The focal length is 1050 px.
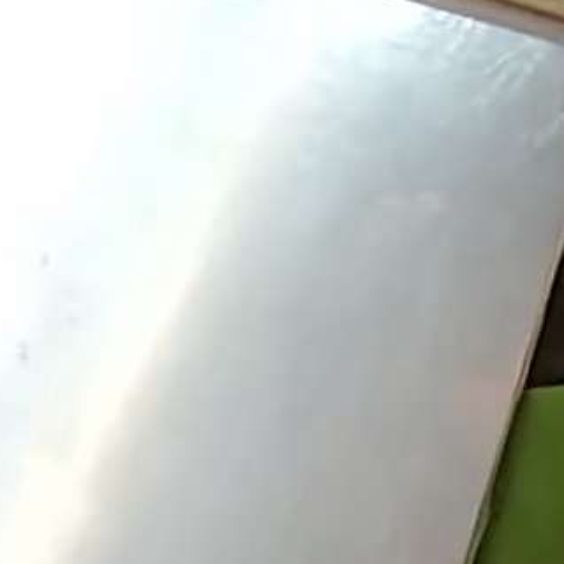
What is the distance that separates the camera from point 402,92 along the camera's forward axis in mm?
383

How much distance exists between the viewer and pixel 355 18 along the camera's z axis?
0.37m

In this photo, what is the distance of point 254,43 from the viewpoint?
37.9cm

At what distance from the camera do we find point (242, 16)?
1.227 ft

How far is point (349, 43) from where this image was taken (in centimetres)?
37.6

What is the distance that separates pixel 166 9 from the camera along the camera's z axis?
0.38 meters

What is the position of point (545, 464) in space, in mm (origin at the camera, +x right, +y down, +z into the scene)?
(105, 72, 443)

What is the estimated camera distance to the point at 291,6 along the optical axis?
1.215 feet

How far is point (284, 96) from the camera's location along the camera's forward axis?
390 millimetres

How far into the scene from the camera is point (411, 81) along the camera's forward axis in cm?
38.0
